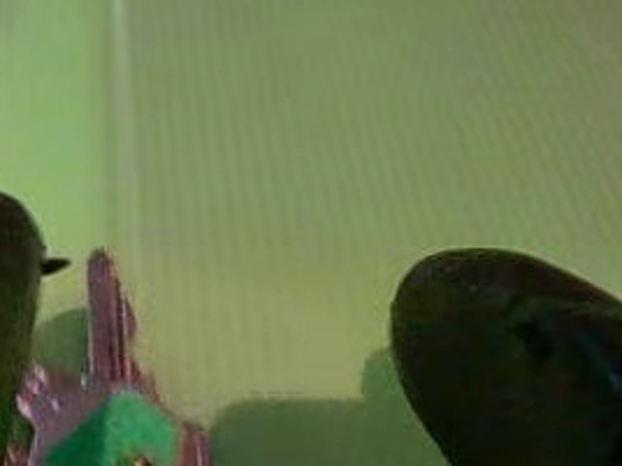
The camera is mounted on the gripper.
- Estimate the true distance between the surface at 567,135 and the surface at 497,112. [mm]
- Roughly 14 mm.
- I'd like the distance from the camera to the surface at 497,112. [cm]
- Roughly 19.9 cm.
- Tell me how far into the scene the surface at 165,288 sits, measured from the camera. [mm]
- Roughly 156 mm.
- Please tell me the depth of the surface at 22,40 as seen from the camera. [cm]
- Roughly 19.1 cm.
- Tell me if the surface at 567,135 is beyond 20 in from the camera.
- No.
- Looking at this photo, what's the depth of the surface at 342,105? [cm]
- Roughly 19.3 cm.
